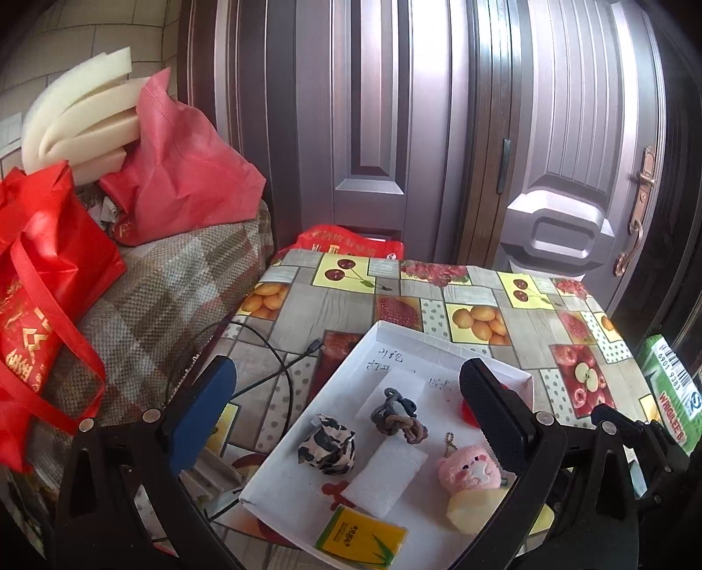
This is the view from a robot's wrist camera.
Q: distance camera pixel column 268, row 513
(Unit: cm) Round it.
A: Looks like 19 cm.
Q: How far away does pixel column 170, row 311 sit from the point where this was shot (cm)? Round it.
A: Somewhere near 39 cm.
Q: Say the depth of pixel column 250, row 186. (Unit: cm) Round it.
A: I'd estimate 50 cm.
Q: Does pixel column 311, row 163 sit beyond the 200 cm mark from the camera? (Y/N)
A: N
